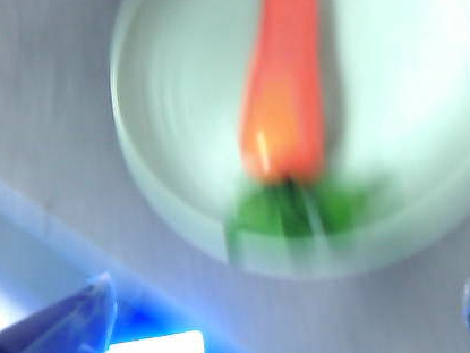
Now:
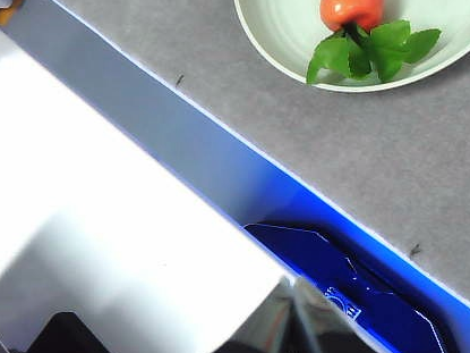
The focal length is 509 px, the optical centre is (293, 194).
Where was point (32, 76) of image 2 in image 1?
out of view
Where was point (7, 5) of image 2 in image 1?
out of view
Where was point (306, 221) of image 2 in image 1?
hidden
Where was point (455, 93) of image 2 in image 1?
[423, 248]
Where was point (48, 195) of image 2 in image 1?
out of view
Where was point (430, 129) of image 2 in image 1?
[393, 296]
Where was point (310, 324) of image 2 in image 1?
on the gripper
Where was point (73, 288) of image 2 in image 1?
out of view
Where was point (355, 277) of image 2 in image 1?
hidden
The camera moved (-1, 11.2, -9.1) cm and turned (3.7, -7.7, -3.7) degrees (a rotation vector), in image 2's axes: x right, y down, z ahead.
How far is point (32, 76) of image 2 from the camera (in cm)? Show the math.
Match in image 1: out of view, so can't triangulate
Depth by eye ≈ 44.4 cm
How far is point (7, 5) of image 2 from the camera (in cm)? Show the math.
Match in image 1: out of view, so can't triangulate
Depth by eye ≈ 149.2 cm
